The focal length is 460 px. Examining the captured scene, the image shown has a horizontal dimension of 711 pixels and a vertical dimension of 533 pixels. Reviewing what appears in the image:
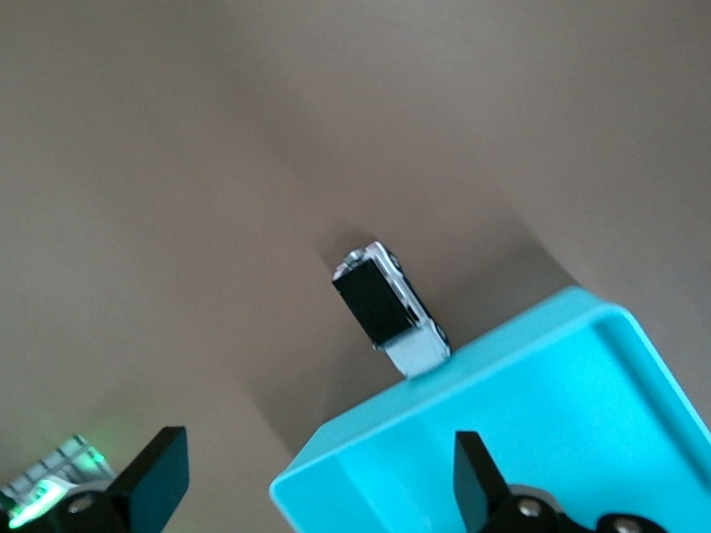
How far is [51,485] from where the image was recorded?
456 mm

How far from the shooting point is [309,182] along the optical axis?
35.5cm

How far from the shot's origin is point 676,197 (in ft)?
0.990

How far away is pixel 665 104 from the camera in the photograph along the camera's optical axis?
293mm

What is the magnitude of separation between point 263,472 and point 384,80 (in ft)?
1.165

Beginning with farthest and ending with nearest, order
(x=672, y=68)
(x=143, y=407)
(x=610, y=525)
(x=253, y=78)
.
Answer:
(x=143, y=407), (x=253, y=78), (x=672, y=68), (x=610, y=525)

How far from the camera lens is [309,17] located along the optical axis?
33.3 centimetres

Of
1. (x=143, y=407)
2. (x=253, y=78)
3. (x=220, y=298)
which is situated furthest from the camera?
(x=143, y=407)

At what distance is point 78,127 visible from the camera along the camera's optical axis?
1.291ft

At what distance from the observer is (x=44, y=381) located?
45.6cm

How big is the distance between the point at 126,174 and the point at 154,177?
28mm

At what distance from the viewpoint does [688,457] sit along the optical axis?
1.081 ft

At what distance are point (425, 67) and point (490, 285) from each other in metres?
0.163

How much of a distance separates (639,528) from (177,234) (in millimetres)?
374

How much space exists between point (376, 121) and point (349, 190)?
2.11 inches

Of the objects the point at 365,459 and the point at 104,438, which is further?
the point at 104,438

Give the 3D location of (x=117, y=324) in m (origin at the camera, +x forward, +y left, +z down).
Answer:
(0.423, 0.223, 0.054)

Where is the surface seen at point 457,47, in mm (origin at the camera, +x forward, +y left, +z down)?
(314, -70, -151)

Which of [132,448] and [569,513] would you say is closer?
[569,513]

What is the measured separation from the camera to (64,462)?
1.531 ft

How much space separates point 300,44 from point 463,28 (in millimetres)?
117

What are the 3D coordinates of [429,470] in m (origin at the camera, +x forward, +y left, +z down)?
(0.386, -0.063, 0.175)

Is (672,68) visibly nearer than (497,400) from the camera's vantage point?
Yes
